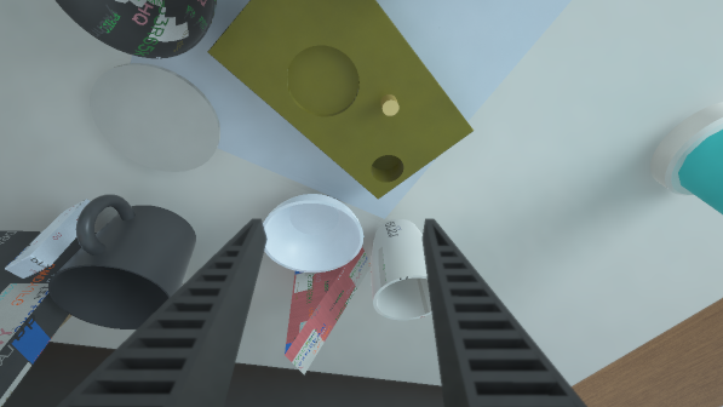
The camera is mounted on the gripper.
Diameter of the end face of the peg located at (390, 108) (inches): 0.4
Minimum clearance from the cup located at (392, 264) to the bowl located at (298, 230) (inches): 0.5
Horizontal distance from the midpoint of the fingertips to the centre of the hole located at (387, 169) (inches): 2.6
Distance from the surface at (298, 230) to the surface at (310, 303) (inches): 2.7
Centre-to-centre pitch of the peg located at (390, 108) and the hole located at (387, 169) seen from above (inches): 2.2
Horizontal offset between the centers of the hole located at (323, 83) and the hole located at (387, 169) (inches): 3.3
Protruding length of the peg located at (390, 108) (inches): 0.4
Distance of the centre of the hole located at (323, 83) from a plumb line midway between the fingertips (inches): 0.7
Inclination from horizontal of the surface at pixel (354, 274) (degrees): 54
